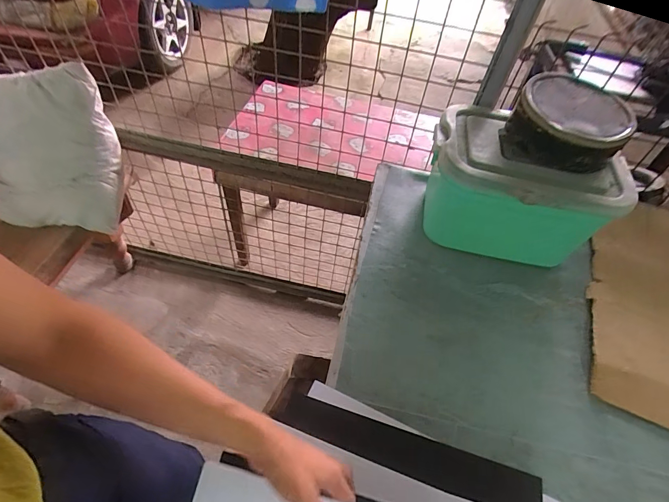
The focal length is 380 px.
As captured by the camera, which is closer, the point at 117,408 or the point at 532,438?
the point at 117,408

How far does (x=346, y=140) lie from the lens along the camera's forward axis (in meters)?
1.416

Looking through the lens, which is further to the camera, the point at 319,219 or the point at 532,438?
the point at 319,219

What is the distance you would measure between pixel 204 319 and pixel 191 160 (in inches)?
27.30

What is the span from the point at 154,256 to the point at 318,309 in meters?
0.824

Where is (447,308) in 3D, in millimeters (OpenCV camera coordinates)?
(220, 112, 735)

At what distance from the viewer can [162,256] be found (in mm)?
1790

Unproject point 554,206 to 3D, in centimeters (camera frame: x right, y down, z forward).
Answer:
(38.3, -7.7, 65.8)

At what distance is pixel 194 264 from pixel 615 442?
1.644 m

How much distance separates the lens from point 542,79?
780 mm

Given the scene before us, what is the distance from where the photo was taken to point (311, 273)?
1.637 meters

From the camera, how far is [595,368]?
2.237 feet

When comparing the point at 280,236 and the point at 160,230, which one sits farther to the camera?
the point at 160,230

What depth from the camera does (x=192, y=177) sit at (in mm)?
1296

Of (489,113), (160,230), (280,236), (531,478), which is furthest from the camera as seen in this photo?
(160,230)

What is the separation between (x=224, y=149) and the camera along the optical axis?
45.22 inches

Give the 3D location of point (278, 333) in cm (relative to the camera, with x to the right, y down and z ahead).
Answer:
(-23.1, 34.4, 157.4)

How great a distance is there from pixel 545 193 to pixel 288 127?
3.229 feet

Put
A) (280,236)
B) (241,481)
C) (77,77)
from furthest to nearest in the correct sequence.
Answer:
(280,236)
(77,77)
(241,481)

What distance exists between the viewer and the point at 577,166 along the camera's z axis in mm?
695

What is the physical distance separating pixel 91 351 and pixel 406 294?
0.547 metres

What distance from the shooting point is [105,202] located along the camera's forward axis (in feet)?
3.659

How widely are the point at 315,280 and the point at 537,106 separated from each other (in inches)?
45.59
